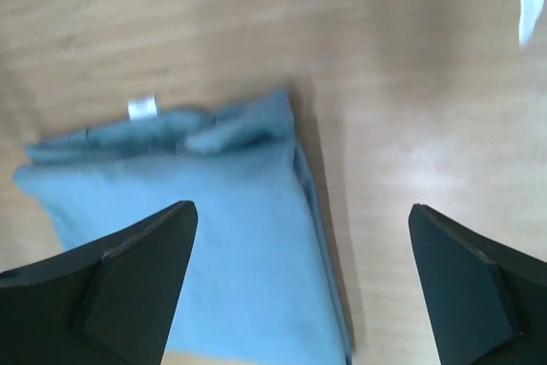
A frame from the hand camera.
Q: What lateral offset do the fingertips have to make up to be aligned with the small white scrap at 531,3, in meters? Roughly is fine.
A: Right 0.11 meters.
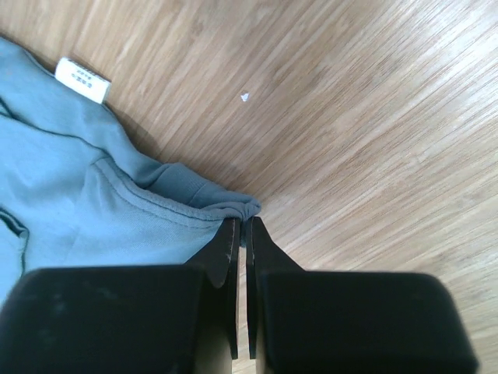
Q: What lateral offset do the fingertips have to make up to be aligned with the white label at 82,78, in meters? Roughly is fine.
A: Left 0.08 meters.
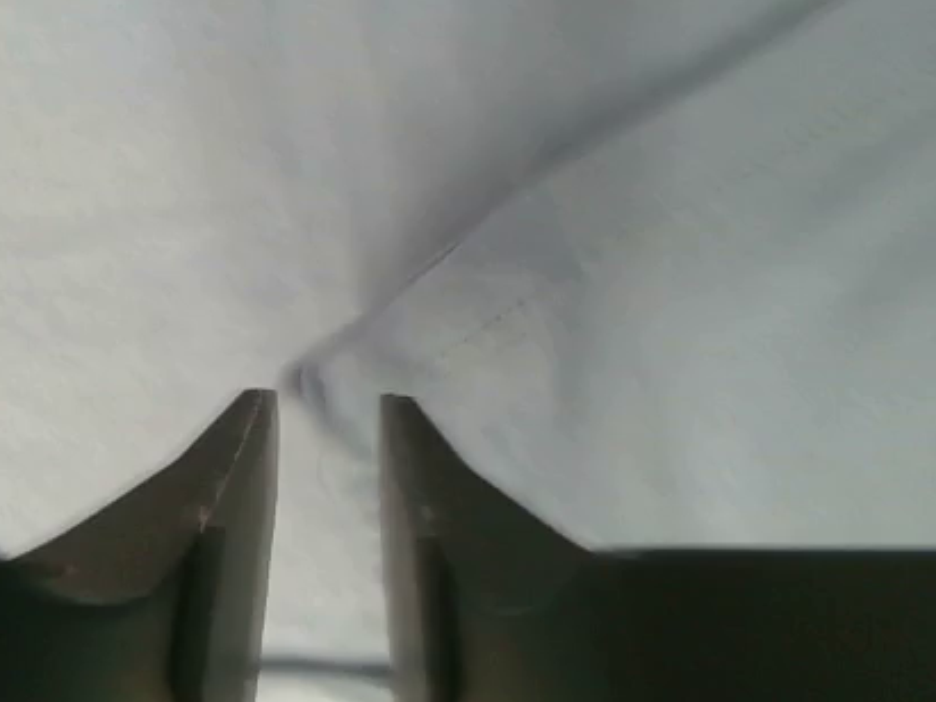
Q: What lateral offset do the fingertips have to make up to be aligned with the blue-teal cloth at 60,101, in meters? Roughly is fine.
A: Left 0.07 meters.
